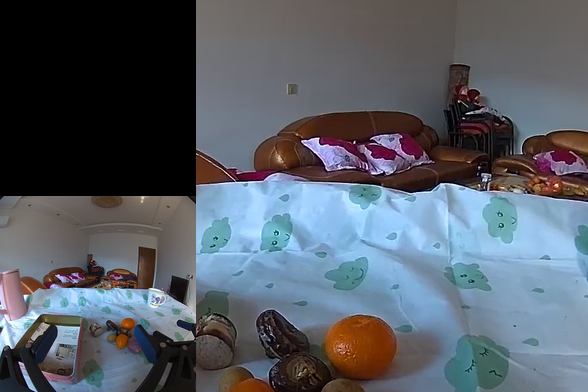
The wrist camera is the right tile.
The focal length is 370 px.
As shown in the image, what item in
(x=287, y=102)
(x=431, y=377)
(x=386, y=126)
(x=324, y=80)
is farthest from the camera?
(x=386, y=126)

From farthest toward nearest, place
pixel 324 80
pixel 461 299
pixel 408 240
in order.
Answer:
pixel 324 80, pixel 408 240, pixel 461 299

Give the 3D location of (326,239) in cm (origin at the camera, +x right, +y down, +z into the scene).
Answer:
(-8.3, 5.2, 45.9)

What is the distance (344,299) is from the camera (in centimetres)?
32.9

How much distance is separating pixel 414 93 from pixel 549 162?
1.71 m

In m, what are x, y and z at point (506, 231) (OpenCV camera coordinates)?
(0.140, 0.041, 0.443)

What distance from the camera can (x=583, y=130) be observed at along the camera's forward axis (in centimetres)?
384.7

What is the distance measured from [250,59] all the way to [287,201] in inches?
102.89

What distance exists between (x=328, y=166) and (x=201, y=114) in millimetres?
1034

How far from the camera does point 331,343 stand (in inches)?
8.88

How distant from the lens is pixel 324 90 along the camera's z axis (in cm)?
327.3

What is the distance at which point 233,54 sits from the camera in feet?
8.30

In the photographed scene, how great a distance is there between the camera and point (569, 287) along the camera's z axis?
0.36 metres

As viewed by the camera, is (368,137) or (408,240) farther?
(368,137)

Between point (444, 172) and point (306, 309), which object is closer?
point (306, 309)

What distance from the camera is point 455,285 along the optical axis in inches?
13.71

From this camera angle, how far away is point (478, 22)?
14.737ft

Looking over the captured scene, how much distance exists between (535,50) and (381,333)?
464.8 cm

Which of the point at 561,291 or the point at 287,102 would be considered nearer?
the point at 561,291

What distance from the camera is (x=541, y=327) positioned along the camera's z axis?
27.9cm

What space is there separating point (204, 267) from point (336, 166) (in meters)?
2.17

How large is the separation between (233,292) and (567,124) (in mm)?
4358

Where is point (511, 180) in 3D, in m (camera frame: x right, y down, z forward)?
(0.800, -0.126, 2.448)
